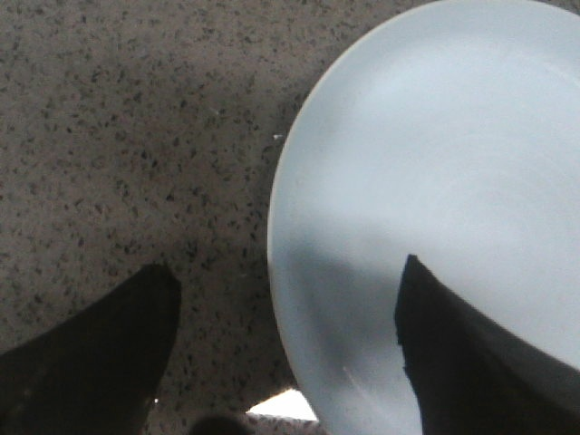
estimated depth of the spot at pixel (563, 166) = 19.0 cm
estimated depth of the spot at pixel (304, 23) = 18.2 cm
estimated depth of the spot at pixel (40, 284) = 14.9 cm
